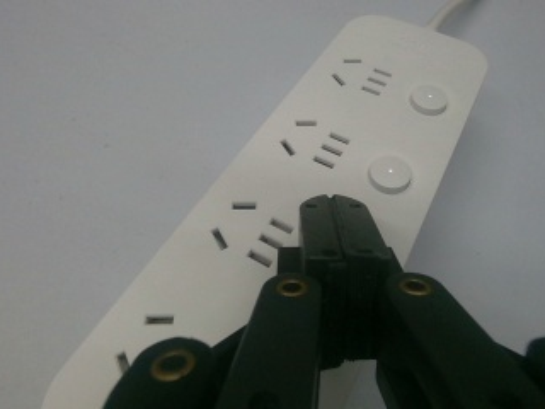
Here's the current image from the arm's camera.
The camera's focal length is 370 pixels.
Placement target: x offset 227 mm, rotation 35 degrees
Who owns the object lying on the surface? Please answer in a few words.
The photo cannot show that.
In the actual world, the point at (x=229, y=109) is how far from the power strip located at (x=286, y=186) in cm?
~8.0 centimetres
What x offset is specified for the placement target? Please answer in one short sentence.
The specified x offset is 227 mm.
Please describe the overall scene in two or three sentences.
A white power strip with several sets of slots and round buttons lies diagonally on a plain, pale surface. A dark gripper with brass-coloured rings at its joints extends over it from the bottom of the view. A white cable leaves the far end of the strip.
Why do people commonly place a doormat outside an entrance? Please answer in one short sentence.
It allows people to wipe dirt from their shoes before entering.
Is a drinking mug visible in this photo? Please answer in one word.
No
